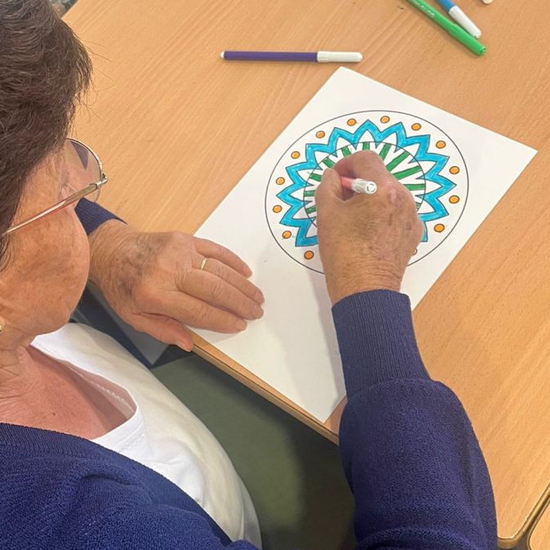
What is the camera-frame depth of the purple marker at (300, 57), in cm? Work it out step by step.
Edge pixels: (220, 56), (362, 57)
Real size across the line of sight ~ 20.8 cm
Size in the image = sqrt((362 - 220)**2 + (57 - 56)**2) = 142 px
Focal length ~ 660 px
Depth = focal length * real size / size in the image = 660 * 20.8 / 142 = 96.7 cm
